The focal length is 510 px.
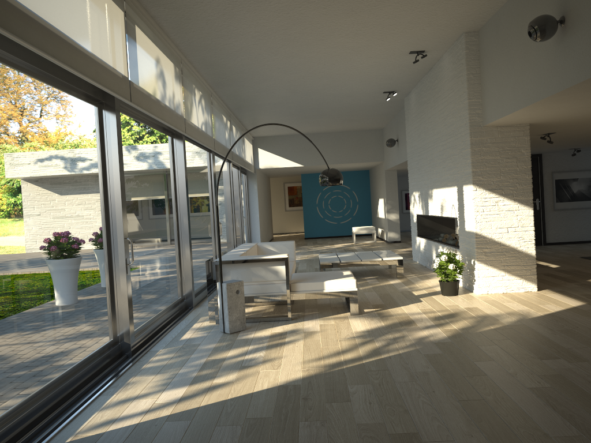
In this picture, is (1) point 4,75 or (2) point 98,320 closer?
(1) point 4,75

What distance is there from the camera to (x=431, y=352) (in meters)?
3.86

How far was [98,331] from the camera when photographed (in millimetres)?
3945

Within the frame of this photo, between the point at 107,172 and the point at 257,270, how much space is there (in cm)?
182

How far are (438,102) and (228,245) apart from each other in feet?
14.3

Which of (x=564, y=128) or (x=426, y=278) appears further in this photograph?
(x=426, y=278)

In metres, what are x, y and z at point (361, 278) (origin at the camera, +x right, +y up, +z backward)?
(0.99, -0.96, -7.77)

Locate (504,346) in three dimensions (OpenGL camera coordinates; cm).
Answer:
(159, -100, -390)

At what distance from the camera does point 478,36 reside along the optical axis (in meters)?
5.89

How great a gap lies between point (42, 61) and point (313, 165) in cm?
1076

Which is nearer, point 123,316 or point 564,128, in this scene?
point 123,316

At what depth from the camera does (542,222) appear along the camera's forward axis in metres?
10.9

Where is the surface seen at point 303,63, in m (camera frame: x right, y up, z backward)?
(0.10, 2.02, -6.82)

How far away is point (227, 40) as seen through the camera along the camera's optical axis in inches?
226

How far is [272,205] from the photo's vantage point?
21.0 metres

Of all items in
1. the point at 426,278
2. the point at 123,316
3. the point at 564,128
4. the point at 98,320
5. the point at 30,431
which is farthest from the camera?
the point at 426,278

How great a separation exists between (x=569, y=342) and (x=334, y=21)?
3.71 meters

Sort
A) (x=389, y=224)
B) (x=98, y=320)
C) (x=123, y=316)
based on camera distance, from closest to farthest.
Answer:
(x=98, y=320) < (x=123, y=316) < (x=389, y=224)

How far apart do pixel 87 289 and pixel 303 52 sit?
3.97m

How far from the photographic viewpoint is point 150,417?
9.60ft

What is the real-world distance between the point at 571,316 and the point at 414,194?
15.6 ft

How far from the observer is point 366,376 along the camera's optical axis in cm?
340

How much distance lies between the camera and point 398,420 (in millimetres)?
2695
